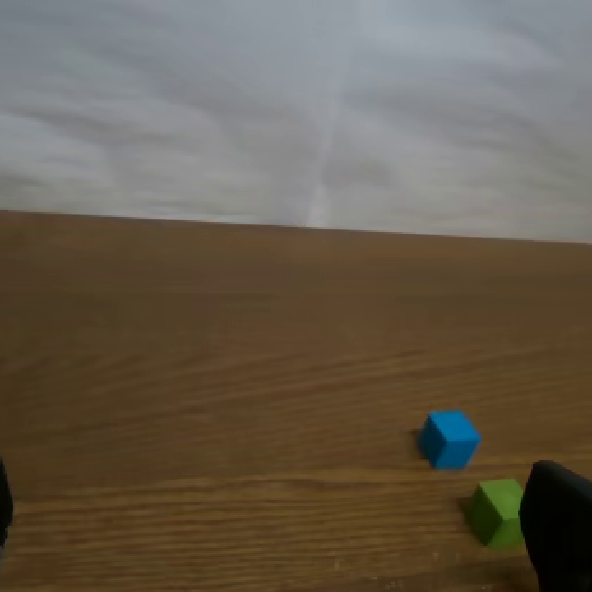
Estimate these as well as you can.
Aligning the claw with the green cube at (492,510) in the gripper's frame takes 12.6 cm to the right and 17.6 cm down.
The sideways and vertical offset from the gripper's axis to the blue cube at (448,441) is 11.0 cm to the right and 16.6 cm down.
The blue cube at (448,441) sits 28.7 cm from the gripper's fingertips.
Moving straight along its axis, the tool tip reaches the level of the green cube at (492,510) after 15.9 cm.
